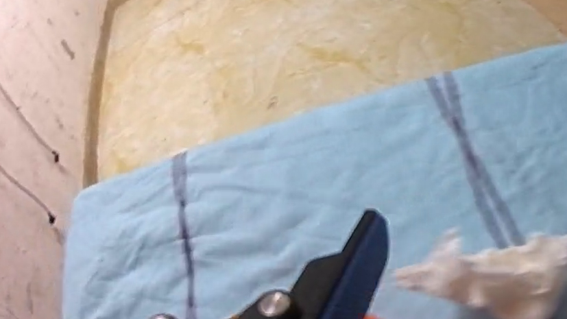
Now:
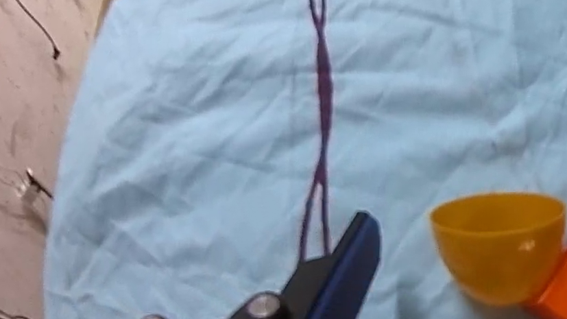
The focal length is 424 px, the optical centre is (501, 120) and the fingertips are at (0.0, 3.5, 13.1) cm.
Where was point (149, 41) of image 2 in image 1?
[96, 228]
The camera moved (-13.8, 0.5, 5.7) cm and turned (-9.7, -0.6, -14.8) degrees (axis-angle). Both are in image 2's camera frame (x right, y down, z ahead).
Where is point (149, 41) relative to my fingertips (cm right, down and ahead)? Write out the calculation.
Same point in image 1: (96, 228)
Lens distortion: too large to triangulate
Depth by eye ≈ 14.9 cm
Right of the camera ≈ -17.1 cm
Down from the camera ≈ -3.8 cm
Offset = (right, down, depth) − fingertips = (-17.1, -3.8, 14.9) − (0.0, 3.5, 13.1) = (-17.1, -7.3, 1.8) cm
Between the fingers? no
